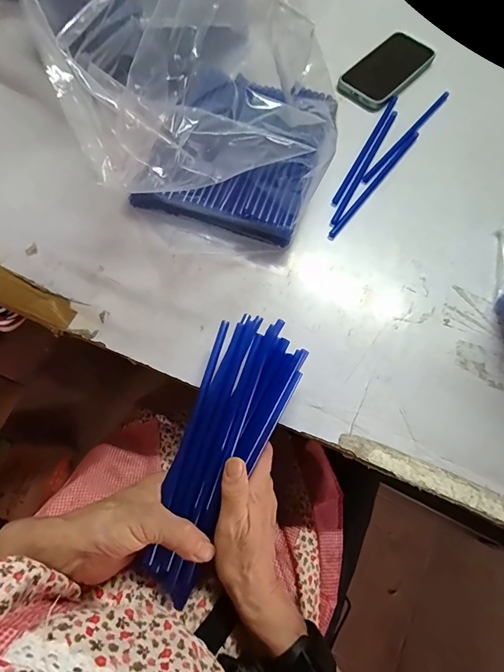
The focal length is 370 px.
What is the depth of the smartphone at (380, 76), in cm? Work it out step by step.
Edge pixels: (350, 100), (421, 43)
Physical size across the line of sight ≈ 13.5 cm
Size in pixels = sqrt((421 - 350)^2 + (100 - 43)^2) = 91 px
Distance from the camera = focal length * physical size / size in pixels = 370 * 13.5 / 91 = 54.9 cm
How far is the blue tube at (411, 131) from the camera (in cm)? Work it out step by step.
Edge pixels: (448, 93), (362, 182)
Physical size across the line of sight ≈ 17.2 cm
Size in pixels = sqrt((448 - 362)^2 + (182 - 93)^2) = 124 px
Distance from the camera = focal length * physical size / size in pixels = 370 * 17.2 / 124 = 51.3 cm
